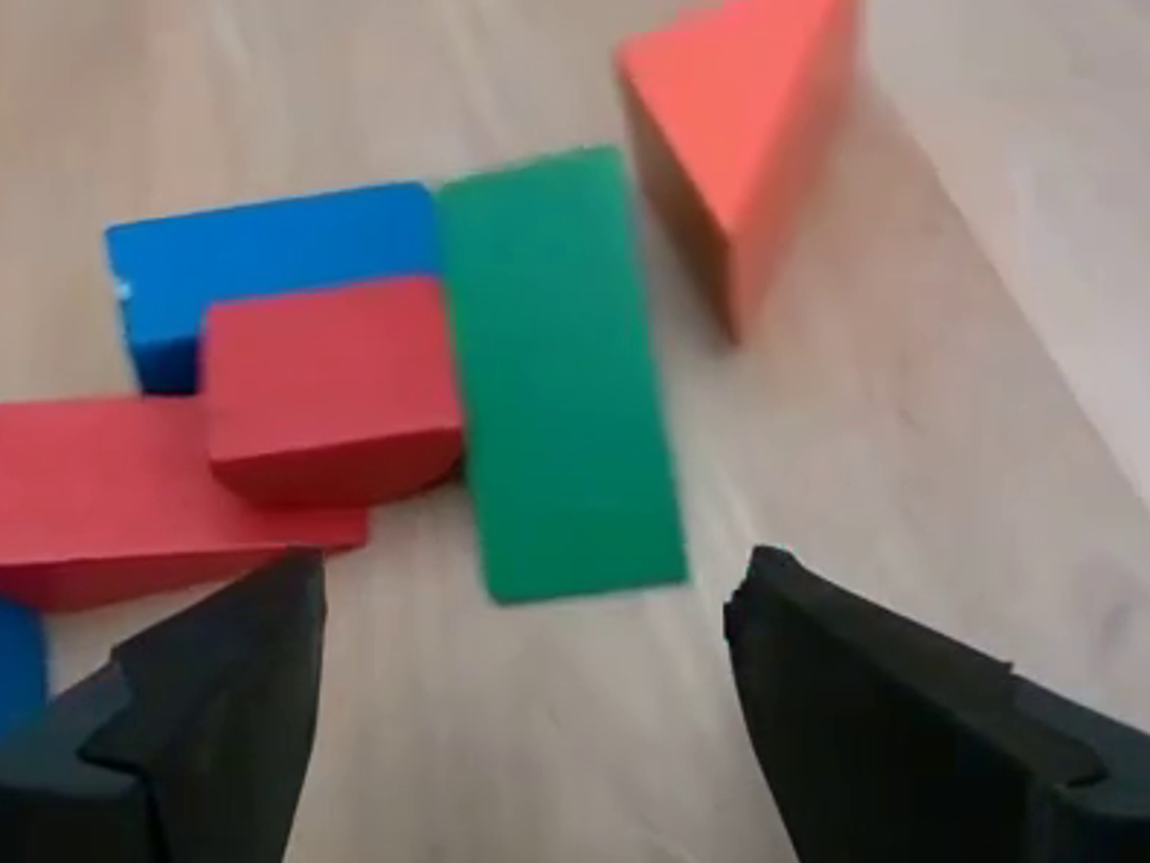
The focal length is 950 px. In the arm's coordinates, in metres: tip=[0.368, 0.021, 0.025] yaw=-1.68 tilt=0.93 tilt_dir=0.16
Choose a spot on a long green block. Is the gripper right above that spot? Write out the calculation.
Long green block: pixel (561, 373)
Spot straight below the gripper: (594, 654)
Offset right in the image ≈ 0.002 m
Offset up in the image ≈ 0.037 m
Image right, in the arm's axes = (cos(yaw), sin(yaw)) = (cos(-1.68), sin(-1.68)) = (-0.109, -0.994)
Image up, in the arm's axes = (-sin(yaw), cos(yaw)) = (0.994, -0.109)
Move = offset right · image right + offset up · image up = 0.002 · (-0.109, -0.994) + 0.037 · (0.994, -0.109) = (0.037, -0.006) m
Goal = tip + move = (0.368, 0.021) + (0.037, -0.006) = (0.405, 0.015) m
Length of the move = √(0.037² + (-0.006)²) = 0.037 m
Lined up (within 0.02 m)? 0.037 ≥ 0.02, so no
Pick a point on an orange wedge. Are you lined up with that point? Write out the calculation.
Orange wedge: pixel (750, 126)
Spot straight below the gripper: (594, 654)
Offset right in the image ≈ 0.033 m
Offset up in the image ≈ 0.064 m
Image right, in the arm's axes = (cos(yaw), sin(yaw)) = (cos(-1.68), sin(-1.68)) = (-0.109, -0.994)
Image up, in the arm's axes = (-sin(yaw), cos(yaw)) = (0.994, -0.109)
Move = offset right · image right + offset up · image up = 0.033 · (-0.109, -0.994) + 0.064 · (0.994, -0.109) = (0.060, -0.040) m
Goal = tip + move = (0.368, 0.021) + (0.060, -0.040) = (0.428, -0.019) m
Length of the move = √(0.060² + (-0.040)²) = 0.072 m
Lined up (within 0.02 m)? 0.072 ≥ 0.02, so no
